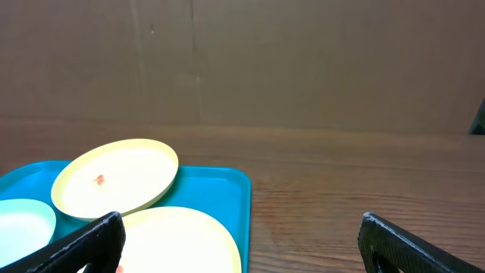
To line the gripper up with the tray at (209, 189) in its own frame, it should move 0.052 m left and 0.175 m down.
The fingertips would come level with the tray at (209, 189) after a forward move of 0.256 m.
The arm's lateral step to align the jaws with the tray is 0.052 m left.
